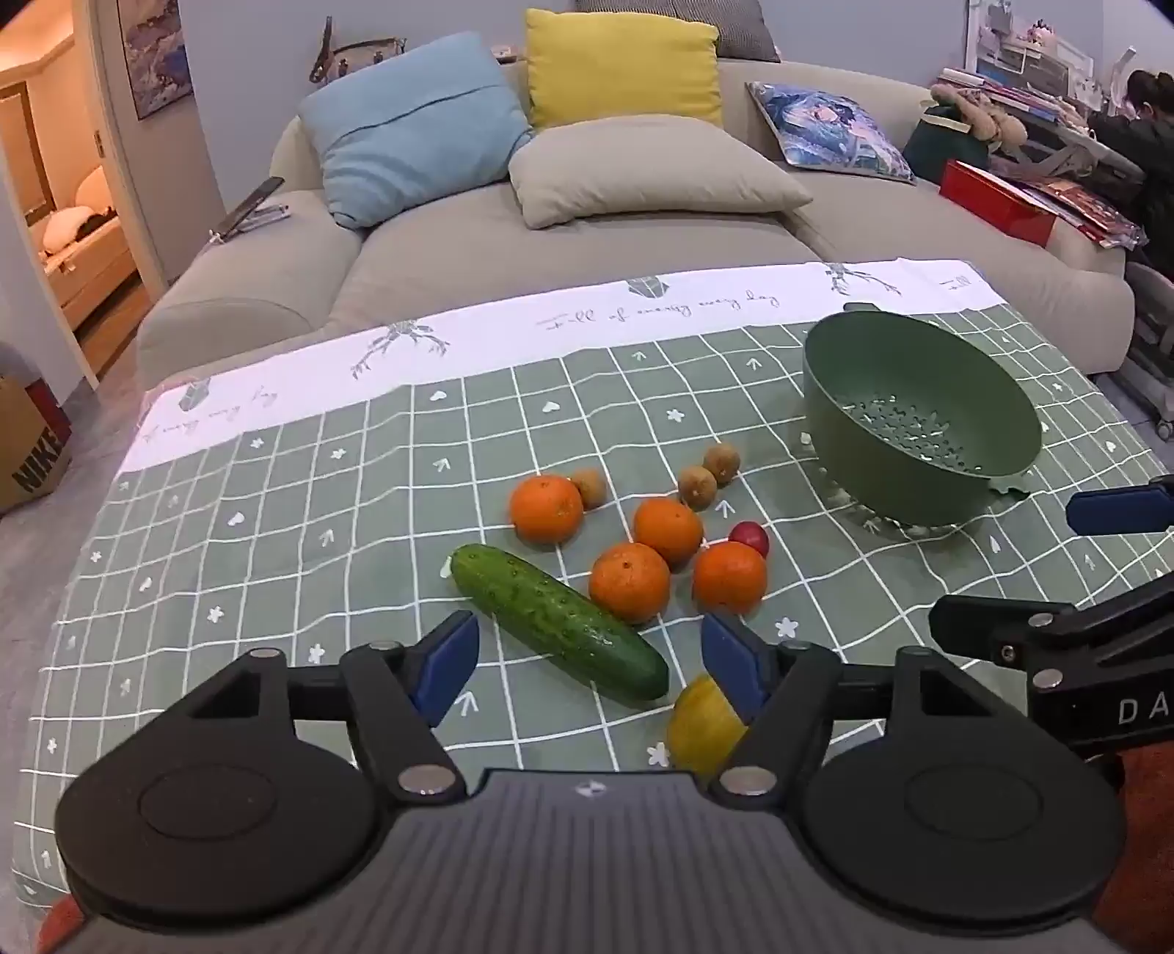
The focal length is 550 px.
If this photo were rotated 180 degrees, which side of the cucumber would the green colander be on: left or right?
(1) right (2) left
2
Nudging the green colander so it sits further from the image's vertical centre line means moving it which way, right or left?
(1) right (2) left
1
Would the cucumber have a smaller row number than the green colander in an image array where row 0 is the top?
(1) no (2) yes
1
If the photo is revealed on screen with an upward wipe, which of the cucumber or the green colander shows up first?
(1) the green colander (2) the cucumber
2
